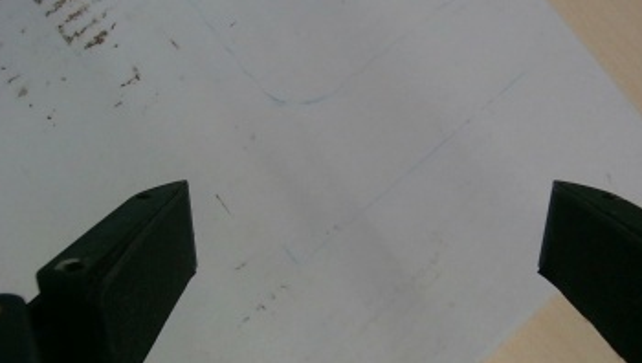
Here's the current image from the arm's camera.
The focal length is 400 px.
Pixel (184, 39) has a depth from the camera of 26 cm.
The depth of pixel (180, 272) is 9 cm.
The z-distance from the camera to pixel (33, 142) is 24 cm.
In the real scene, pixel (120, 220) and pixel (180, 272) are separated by 2 cm, point to point.
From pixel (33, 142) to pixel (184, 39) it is 11 cm.
